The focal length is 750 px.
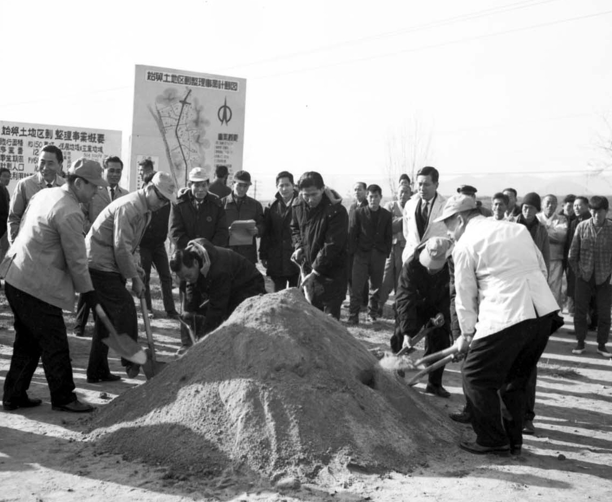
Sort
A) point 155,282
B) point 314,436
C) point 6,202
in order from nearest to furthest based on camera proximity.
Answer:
point 314,436 → point 6,202 → point 155,282

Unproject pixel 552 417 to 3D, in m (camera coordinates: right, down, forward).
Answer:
(2.08, 1.41, 6.33)

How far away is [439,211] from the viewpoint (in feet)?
24.1

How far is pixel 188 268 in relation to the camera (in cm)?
649

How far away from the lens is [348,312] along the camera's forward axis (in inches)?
434

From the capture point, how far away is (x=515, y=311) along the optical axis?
16.0 ft

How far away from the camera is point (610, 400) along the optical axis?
23.2ft

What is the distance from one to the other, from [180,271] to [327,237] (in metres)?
2.18

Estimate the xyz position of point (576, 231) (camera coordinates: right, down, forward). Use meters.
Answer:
(3.52, -0.26, 9.82)

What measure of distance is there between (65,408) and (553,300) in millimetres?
3695

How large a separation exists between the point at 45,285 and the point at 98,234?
1035 millimetres

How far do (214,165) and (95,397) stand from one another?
25.3 ft

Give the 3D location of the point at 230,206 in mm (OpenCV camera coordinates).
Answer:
(-994, -594, 9944)

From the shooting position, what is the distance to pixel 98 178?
18.9 ft

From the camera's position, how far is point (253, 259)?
1000cm

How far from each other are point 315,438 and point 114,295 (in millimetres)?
2636

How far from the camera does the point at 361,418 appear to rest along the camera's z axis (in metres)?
4.99

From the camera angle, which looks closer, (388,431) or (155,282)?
(388,431)

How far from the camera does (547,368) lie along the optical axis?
8.46 metres

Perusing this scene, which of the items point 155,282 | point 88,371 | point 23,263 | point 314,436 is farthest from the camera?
point 155,282

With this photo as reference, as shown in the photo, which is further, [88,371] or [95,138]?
[95,138]

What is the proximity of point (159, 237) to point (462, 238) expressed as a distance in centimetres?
545
